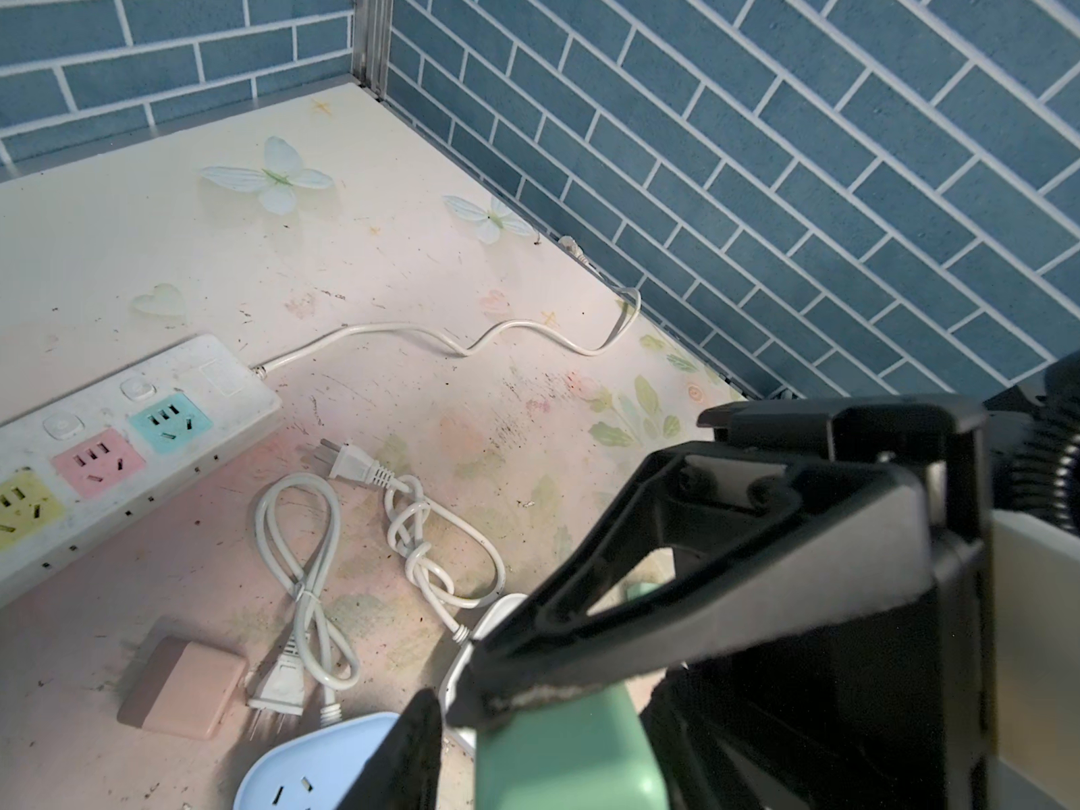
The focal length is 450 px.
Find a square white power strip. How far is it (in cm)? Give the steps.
Pixel: (44, 484)
Edges: (22, 416), (101, 539)
Apparent size = sqrt((101 - 22)^2 + (539 - 416)^2) = 146 px
True size: about 8.4 cm
Depth = focal length * true size / apparent size = 450 * 8.4 / 146 = 25.9 cm
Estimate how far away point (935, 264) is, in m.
0.497
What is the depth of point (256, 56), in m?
0.498
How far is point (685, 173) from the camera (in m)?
0.551
